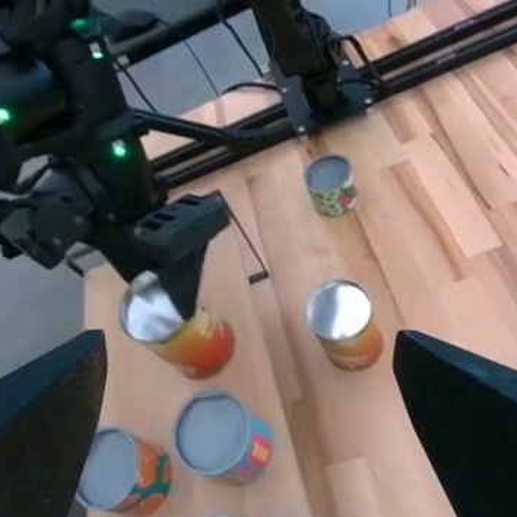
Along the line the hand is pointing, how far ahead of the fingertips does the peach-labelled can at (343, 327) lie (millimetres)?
322 millimetres
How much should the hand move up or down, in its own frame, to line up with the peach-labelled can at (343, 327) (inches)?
7 inches down
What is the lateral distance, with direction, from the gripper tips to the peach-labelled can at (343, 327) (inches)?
5 inches to the right
